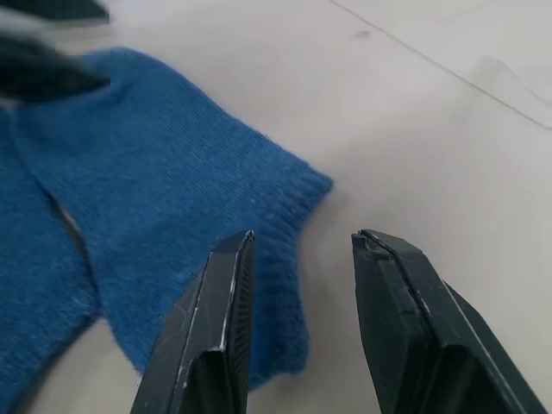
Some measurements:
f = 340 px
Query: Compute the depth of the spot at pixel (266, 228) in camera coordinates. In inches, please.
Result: 4.5in
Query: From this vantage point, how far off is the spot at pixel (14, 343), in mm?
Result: 105mm
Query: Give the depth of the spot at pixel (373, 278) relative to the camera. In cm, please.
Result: 7.8cm
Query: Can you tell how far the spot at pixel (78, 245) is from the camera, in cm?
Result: 12.1cm
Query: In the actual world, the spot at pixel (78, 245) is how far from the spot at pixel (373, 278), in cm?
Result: 10.2cm
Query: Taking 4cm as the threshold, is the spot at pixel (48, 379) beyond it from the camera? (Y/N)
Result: Y
